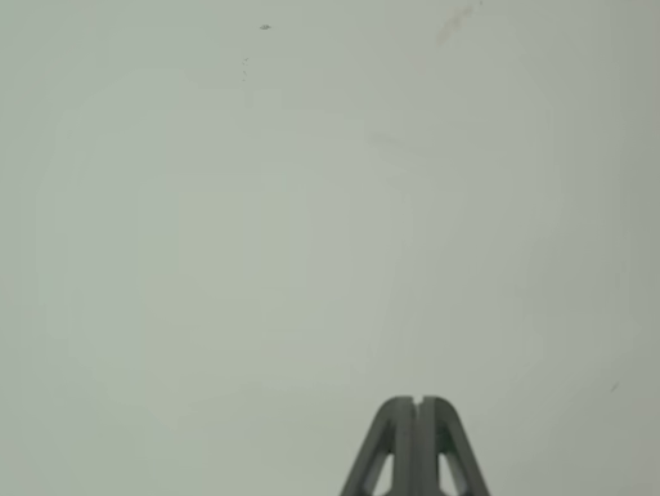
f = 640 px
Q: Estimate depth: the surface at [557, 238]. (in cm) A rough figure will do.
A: approximately 64 cm
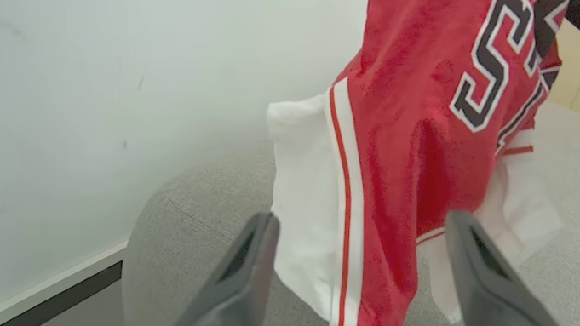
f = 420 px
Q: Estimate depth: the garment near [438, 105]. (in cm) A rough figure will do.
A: approximately 20 cm
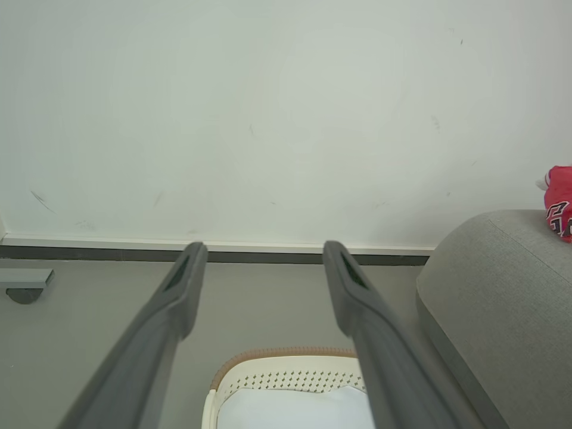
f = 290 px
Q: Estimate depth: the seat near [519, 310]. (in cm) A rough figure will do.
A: approximately 47 cm
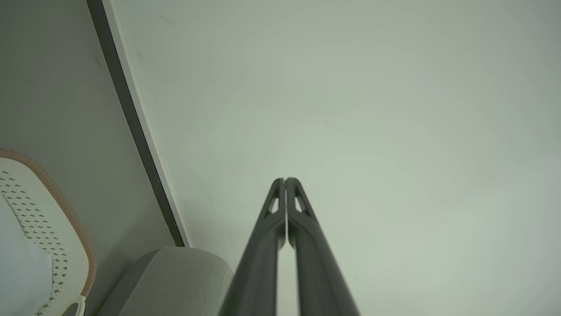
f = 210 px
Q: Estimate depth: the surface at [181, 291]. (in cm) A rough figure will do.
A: approximately 55 cm
